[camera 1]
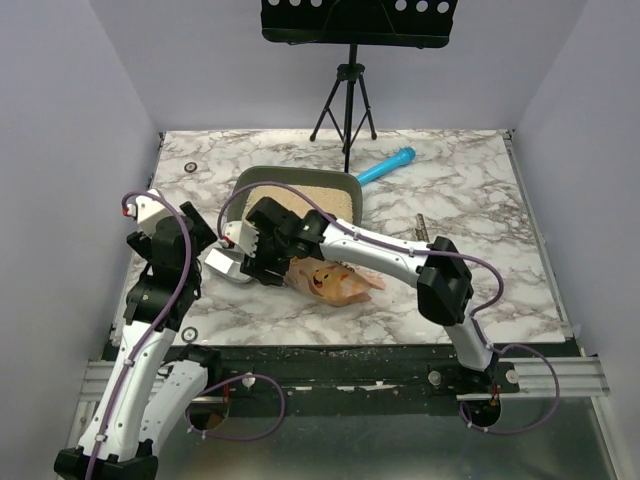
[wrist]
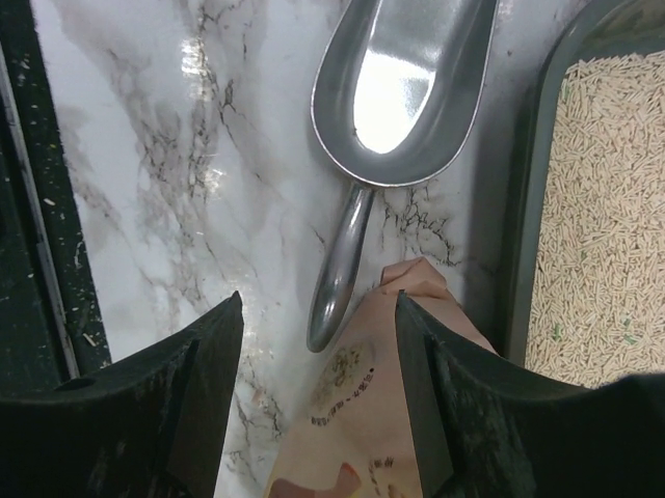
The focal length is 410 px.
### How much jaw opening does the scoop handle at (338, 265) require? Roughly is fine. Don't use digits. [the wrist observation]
Two centimetres.

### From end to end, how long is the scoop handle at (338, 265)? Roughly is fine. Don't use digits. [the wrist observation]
Nine centimetres.

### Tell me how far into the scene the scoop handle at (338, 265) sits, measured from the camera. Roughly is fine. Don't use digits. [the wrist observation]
Twenty-one centimetres.

